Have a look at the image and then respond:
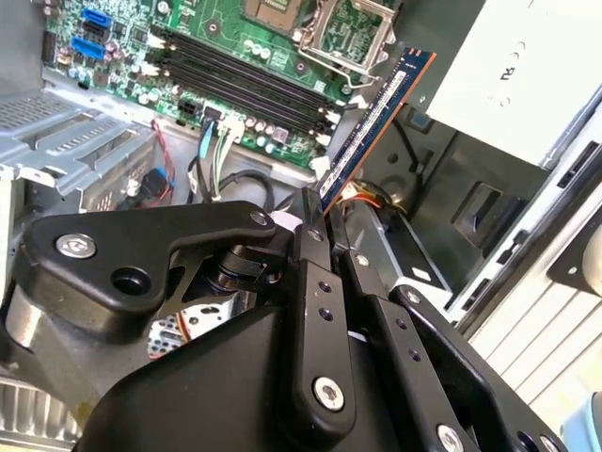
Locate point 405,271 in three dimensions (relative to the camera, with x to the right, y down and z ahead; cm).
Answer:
(7.1, 3.1, 24.8)

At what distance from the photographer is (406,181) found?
1.216ft

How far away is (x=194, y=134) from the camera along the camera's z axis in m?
0.340

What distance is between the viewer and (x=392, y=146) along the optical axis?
1.163 feet

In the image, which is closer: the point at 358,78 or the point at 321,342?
the point at 321,342

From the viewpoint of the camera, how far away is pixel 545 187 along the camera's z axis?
20.6 cm

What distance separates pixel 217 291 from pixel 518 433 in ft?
0.263

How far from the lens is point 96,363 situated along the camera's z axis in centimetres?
6.3

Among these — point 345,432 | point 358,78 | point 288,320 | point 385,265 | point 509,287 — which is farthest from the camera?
point 358,78

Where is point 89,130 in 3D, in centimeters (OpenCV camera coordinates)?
(-16.1, -7.3, 28.3)

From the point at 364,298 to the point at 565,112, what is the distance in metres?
0.173

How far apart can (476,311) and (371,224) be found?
0.104m

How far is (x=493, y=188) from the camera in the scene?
21.5cm

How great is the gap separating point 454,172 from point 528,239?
4.94 inches

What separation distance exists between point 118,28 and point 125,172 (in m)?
0.115

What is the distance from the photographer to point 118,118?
32.7cm

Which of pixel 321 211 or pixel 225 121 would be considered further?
pixel 225 121

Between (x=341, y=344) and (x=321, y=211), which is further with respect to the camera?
(x=321, y=211)

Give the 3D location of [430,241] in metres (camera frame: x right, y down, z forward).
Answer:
(0.115, 0.014, 0.327)

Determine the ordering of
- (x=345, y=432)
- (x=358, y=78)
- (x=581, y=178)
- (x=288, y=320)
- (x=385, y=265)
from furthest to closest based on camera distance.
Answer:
(x=358, y=78), (x=385, y=265), (x=581, y=178), (x=288, y=320), (x=345, y=432)

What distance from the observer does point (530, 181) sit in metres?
0.224

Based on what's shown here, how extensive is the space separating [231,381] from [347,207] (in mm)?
304

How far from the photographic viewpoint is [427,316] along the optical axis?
0.353ft
